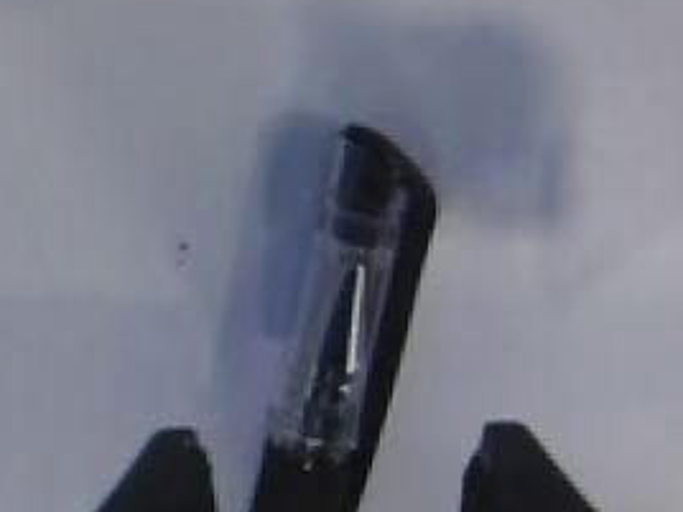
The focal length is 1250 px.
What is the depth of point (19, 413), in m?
0.143
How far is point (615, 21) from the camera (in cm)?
13.7
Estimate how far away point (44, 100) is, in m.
0.132
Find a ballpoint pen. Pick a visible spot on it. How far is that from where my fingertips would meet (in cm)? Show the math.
Where the fingertips would meet: at (332, 462), depth ≈ 12.1 cm
Ballpoint pen: at (375, 225), depth ≈ 13.2 cm
Ahead = object depth - fingertip depth = 13.2 - 12.1 = 1.1 cm
Right of the fingertips ≈ 0.5 cm
Down from the fingertips ≈ -2.3 cm
Total distance = sqrt(ahead^2 + right^2 + down^2) = sqrt(1.1^2 + 0.5^2 + (-2.3)^2) = 2.6 cm
